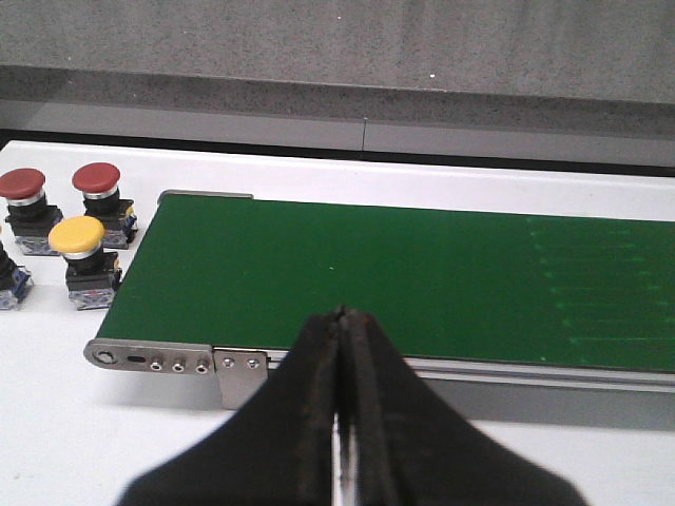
Of the surface at (615, 417) and the surface at (445, 83), the one farther from the camera is the surface at (445, 83).
From the lens, the surface at (647, 339) is about 344 millimeters away.
Comparing the surface at (363, 114) and the surface at (461, 382), the smaller distance from the camera belongs to the surface at (461, 382).
Between the surface at (308, 116) and the surface at (39, 214), the greater distance from the camera belongs to the surface at (308, 116).
Measured in 3D, the distance from the surface at (308, 116) to the surface at (461, 382) is 344 millimeters.
